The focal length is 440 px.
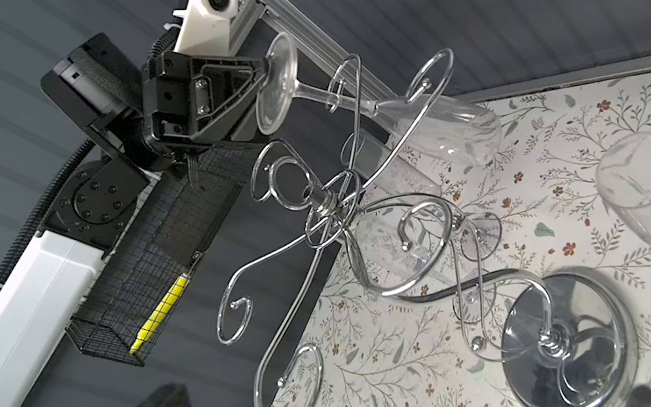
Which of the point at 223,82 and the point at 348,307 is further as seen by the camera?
the point at 348,307

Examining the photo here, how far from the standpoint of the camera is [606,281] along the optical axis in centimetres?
43.7

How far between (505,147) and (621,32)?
0.222 metres

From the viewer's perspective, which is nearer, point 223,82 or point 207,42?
point 223,82

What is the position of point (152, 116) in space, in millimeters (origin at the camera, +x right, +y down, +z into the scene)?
(-132, -67, 374)

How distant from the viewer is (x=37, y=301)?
1.374ft

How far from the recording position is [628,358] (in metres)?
0.382

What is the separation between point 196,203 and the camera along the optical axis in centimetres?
70.5

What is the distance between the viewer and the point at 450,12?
65.4 centimetres

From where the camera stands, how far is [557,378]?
42.8 cm

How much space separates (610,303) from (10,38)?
0.868 metres

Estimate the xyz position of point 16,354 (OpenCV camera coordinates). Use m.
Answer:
(-0.241, 0.110, 0.418)

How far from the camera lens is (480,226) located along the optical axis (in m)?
0.625

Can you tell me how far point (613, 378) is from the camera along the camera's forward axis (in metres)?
0.383

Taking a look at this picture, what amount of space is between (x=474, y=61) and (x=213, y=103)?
53.2 cm

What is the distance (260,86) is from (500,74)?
1.780 ft

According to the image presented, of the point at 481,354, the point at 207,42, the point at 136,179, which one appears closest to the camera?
the point at 207,42

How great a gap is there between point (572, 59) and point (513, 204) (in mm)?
236

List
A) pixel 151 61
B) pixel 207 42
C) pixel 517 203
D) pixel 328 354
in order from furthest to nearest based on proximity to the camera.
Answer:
1. pixel 328 354
2. pixel 517 203
3. pixel 207 42
4. pixel 151 61

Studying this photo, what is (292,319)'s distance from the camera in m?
0.948

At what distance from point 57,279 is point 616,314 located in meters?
0.510

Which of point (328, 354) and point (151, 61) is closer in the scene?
point (151, 61)

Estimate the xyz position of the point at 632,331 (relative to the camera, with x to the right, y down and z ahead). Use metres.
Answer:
(0.299, 0.118, 0.394)
